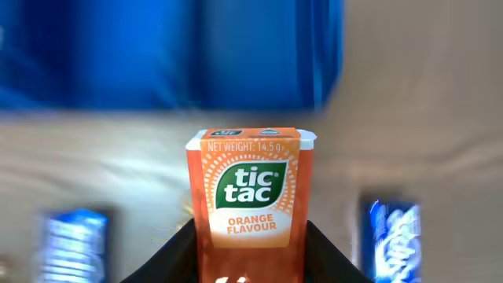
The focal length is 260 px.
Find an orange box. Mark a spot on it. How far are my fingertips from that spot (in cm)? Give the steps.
Where the fingertips would meet: pixel (246, 236), depth ≈ 9.6 cm
Orange box: pixel (250, 163), depth ≈ 7.3 cm
Ahead = object depth - fingertip depth = 7.3 - 9.6 = -2.3 cm
Right of the fingertips ≈ 0.1 cm
Down from the fingertips ≈ -3.0 cm
Distance = √(ahead² + right² + down²) = √((-2.3)² + 0.1² + (-3.0)²) = 3.8 cm
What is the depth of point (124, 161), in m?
0.21
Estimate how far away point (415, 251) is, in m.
0.19
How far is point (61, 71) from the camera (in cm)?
19.7
